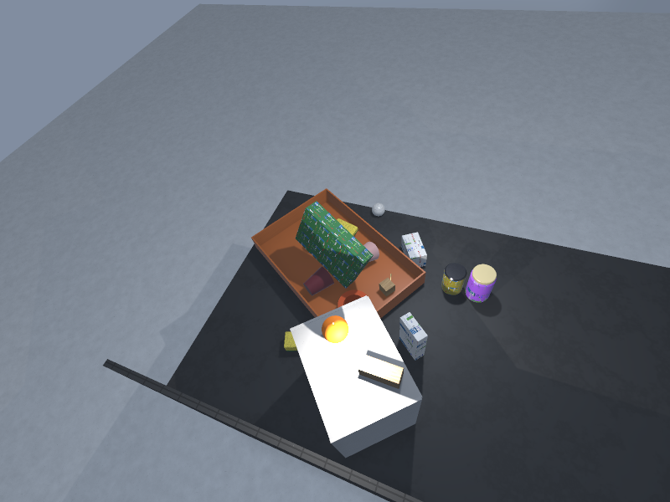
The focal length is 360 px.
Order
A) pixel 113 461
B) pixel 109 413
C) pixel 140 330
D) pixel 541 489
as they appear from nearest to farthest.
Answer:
1. pixel 541 489
2. pixel 113 461
3. pixel 109 413
4. pixel 140 330

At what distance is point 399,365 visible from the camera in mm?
887

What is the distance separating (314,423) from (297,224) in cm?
82.0

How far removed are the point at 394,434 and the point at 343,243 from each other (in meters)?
0.610

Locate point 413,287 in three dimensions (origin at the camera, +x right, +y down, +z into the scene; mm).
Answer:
(285, 133, 1309)

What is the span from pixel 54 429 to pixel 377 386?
7.567ft

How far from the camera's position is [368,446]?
105.5 cm

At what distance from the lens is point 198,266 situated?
2707 millimetres

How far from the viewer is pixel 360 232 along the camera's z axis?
1530 millimetres

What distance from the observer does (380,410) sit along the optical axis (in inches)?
32.80

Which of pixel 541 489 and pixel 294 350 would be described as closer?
pixel 541 489

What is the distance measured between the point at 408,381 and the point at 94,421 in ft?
7.111

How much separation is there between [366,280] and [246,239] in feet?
5.372

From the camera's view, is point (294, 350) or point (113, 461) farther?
point (113, 461)

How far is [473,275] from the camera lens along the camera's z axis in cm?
119.2

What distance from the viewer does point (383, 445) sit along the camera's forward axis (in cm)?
106.2

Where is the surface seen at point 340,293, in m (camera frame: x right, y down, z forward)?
(0.021, 0.162, 1.372)

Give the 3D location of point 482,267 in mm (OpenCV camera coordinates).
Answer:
(496, 55, 1204)

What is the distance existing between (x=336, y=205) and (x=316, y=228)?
1.212ft

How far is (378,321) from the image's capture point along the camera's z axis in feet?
3.150

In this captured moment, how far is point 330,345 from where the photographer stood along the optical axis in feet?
3.084

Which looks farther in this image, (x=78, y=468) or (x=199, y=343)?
(x=78, y=468)

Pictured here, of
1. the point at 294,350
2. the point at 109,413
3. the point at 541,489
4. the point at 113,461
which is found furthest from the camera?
the point at 109,413
